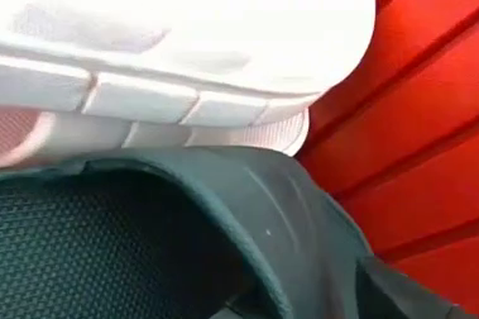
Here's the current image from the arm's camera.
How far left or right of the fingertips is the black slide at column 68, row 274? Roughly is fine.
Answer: Left 3 in
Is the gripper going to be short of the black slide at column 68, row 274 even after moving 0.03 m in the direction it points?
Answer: Nope
